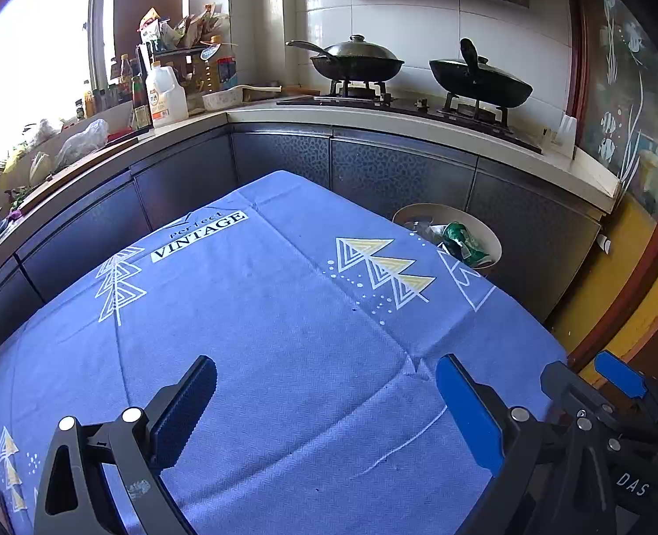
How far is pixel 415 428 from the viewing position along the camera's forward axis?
189 mm

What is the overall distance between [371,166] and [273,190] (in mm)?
296

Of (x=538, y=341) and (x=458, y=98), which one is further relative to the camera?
(x=458, y=98)

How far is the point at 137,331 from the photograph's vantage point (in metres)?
0.256

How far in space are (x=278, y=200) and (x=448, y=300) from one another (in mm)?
321

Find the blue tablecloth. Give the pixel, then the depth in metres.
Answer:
[263,329], 0.265 metres

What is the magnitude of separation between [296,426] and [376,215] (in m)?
0.318

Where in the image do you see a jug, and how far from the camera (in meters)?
(164,96), 0.660 meters

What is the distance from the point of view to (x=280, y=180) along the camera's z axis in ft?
1.676

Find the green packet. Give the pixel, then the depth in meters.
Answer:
(461, 237), 0.445 meters

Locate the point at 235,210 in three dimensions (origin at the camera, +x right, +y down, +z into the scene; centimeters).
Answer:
(-16.2, -10.1, 44.5)

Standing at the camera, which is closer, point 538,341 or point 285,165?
point 538,341

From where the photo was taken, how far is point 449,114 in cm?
60.1

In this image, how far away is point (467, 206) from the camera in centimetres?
58.1

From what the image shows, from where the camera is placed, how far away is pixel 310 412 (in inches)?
7.99

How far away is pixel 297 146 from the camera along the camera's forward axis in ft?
2.369

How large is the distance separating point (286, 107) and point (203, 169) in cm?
33.1

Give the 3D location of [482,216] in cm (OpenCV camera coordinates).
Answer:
(37.2, -12.7, 57.4)

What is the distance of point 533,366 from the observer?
0.719 feet

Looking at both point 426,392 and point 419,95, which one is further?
point 419,95

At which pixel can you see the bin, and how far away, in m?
(491, 237), 0.458 m
